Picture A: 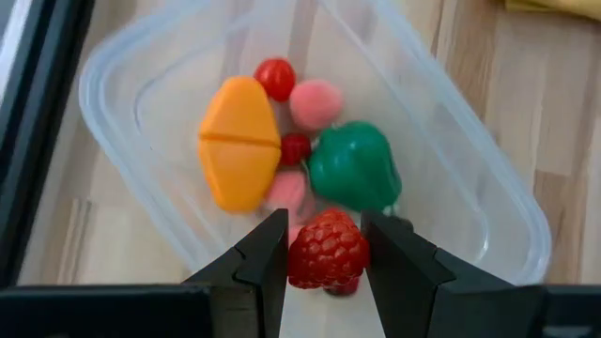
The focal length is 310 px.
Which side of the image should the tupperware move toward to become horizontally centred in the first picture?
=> right
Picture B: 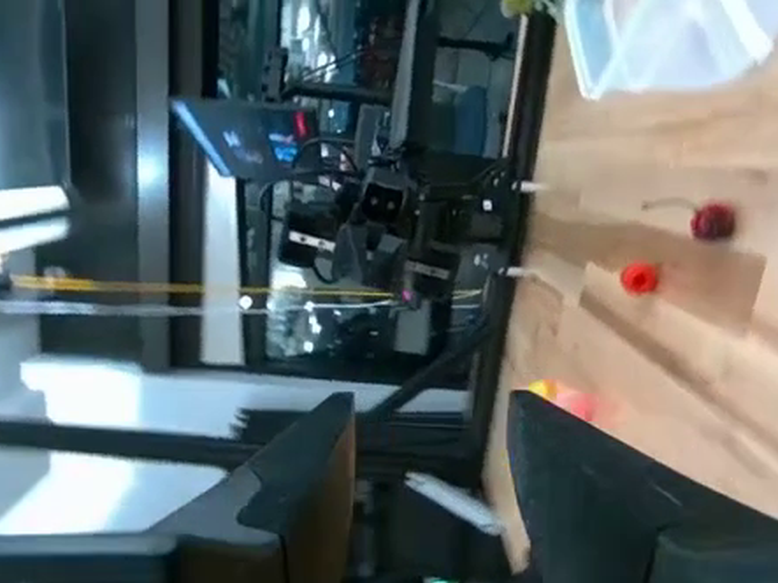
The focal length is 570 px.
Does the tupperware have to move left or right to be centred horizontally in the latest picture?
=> left
